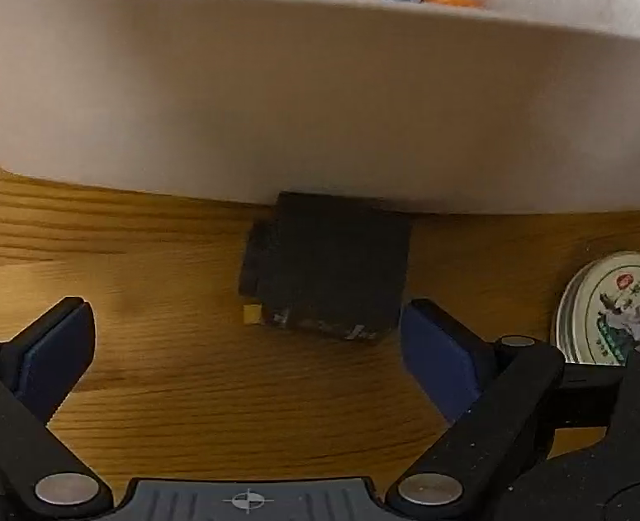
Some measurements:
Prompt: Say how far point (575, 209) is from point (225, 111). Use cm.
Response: 12.5 centimeters.

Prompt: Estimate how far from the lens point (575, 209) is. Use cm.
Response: 19.2 centimeters.

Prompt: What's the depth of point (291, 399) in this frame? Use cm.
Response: 18.7 centimeters.

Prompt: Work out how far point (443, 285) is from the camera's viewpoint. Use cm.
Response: 20.2 centimeters.

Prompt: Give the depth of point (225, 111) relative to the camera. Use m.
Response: 0.125 meters.

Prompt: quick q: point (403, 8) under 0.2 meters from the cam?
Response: Yep.

